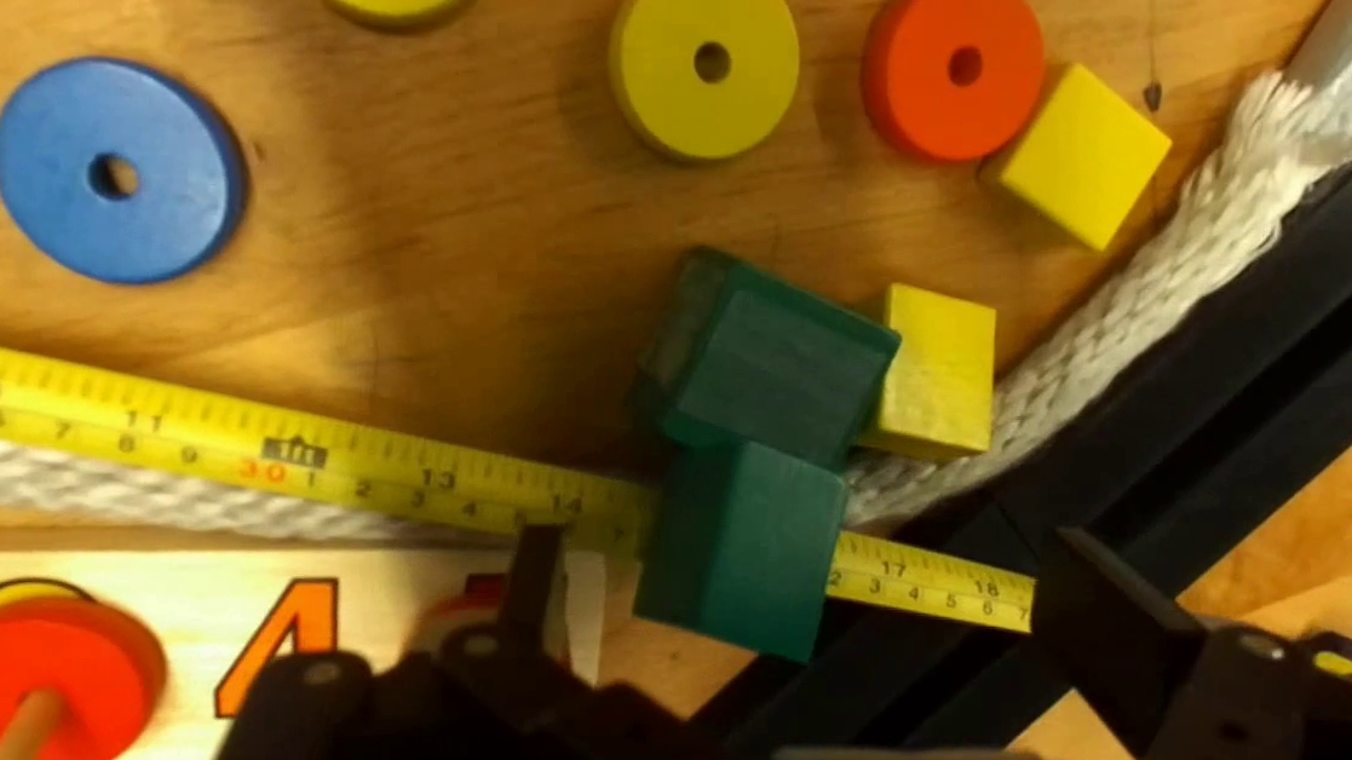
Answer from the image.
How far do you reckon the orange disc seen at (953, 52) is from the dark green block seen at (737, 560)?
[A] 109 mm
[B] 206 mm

A

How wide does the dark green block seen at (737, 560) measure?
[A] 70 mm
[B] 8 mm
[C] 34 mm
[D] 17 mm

C

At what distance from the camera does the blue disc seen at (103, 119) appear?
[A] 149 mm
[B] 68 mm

A

